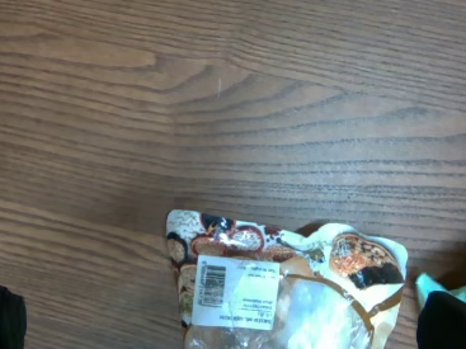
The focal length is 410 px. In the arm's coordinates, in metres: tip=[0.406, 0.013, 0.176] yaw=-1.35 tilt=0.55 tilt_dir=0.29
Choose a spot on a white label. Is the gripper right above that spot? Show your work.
White label: pixel (235, 283)
Spot straight below the gripper: (225, 244)
Gap right in the picture ≈ 0.006 m
Gap up in the picture ≈ -0.022 m
Picture right, in the arm's axes = (cos(yaw), sin(yaw)) = (cos(-1.35), sin(-1.35)) = (0.219, -0.976)
Picture up, in the arm's axes = (-sin(yaw), cos(yaw)) = (0.976, 0.219)
Move = gap right × picture right + gap up × picture up = 0.006 × (0.219, -0.976) + (-0.022) × (0.976, 0.219) = (-0.020, -0.011) m
Target = tip + move = (0.406, 0.013) + (-0.020, -0.011) = (0.386, 0.002) m
Distance to move = √((-0.020)² + (-0.011)²) = 0.023 m
Lined up (within 0.02 m)? 0.023 ≥ 0.02, so no
